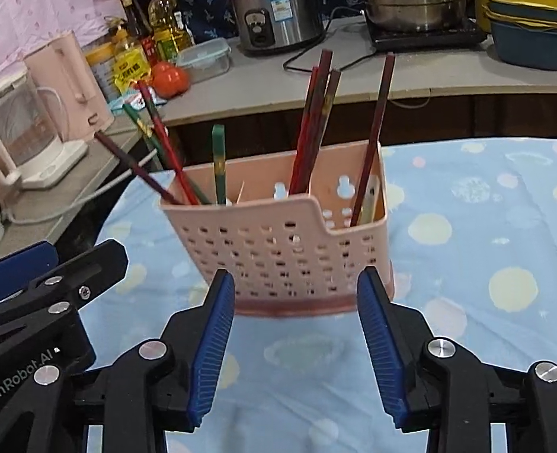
Give the depth of point (440,192) relative to the camera. Give it in centimetres.

Somewhere near 43.0 centimeters.

How far is point (556,185) from where the picture was taken in centimetres?

It's about 37.9 centimeters away.

Point (262,277) nearer to the lens than point (357,18)?

yes

between point (268,319) and point (502,345) which is further from camera

Point (268,319) lies farther out.

